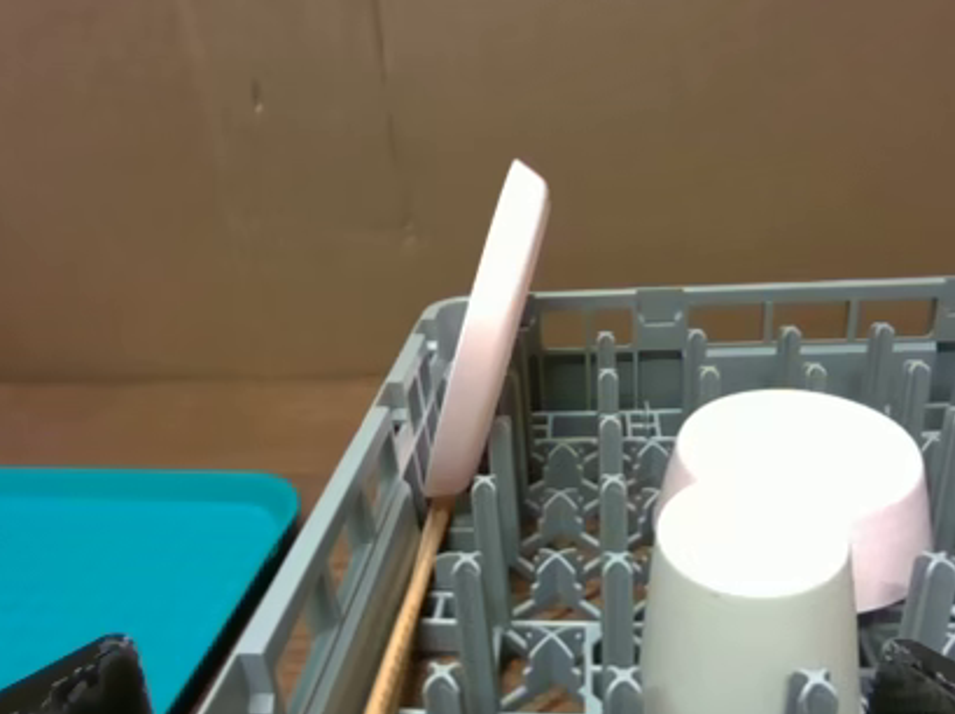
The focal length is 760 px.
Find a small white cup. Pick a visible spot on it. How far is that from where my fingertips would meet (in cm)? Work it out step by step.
Where the fingertips would meet: at (503, 678), depth: about 9.5 cm
Small white cup: at (753, 586), depth: about 21.6 cm
Forward = object depth - fingertip depth = 21.6 - 9.5 = 12.1 cm
Right of the fingertips: about 7.1 cm
Down from the fingertips: about 1.8 cm
Distance = sqrt(forward^2 + right^2 + down^2) = sqrt(12.1^2 + 7.1^2 + 1.8^2) = 14.1 cm
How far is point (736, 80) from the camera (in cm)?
53.0
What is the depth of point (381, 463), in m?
0.35
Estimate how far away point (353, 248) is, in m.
0.62
